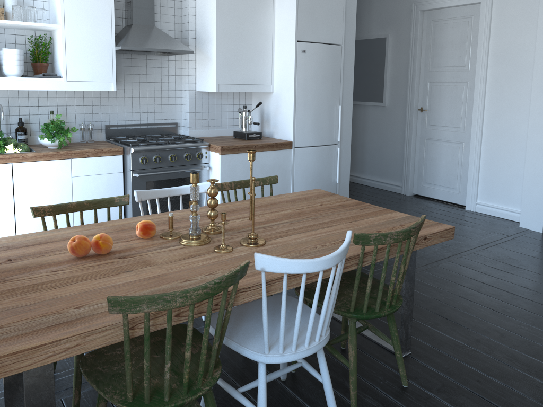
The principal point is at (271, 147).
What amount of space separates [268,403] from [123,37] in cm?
298

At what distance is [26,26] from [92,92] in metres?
0.79

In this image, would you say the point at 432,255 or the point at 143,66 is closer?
the point at 432,255

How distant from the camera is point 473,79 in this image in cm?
535

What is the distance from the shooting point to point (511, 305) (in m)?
3.05

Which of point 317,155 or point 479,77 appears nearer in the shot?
point 317,155

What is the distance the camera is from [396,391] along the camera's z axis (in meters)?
2.17

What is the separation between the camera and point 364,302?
2.09 metres

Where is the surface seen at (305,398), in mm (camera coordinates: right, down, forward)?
(152, 1131, 2107)

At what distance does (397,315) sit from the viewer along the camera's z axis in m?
2.89

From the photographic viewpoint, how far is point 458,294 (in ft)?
10.5

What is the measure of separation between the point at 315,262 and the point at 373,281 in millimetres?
859

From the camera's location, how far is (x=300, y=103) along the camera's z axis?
440cm

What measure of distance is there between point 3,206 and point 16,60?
1062 mm

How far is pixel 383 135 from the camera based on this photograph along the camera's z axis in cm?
640

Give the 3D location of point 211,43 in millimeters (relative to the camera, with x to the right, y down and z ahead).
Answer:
(-540, -943, 4226)

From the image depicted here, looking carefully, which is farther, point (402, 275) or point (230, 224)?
point (230, 224)

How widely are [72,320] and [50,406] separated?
0.98 feet

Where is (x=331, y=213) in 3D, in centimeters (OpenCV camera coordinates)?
(33, 36, 255)

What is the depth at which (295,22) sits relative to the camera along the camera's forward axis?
427cm

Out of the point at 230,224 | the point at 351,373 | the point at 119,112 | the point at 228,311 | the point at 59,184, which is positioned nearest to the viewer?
the point at 228,311

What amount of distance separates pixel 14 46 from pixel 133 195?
1506 mm

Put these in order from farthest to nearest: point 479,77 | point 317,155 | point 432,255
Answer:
point 479,77 > point 317,155 > point 432,255
